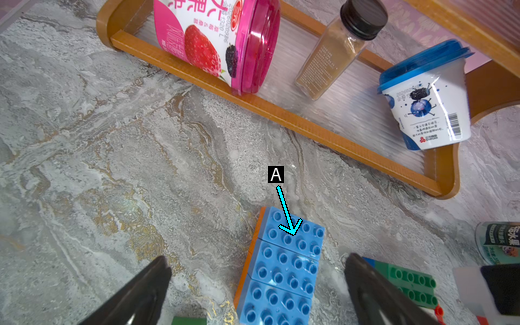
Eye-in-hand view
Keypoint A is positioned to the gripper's right.
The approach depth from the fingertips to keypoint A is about 0.070 meters.
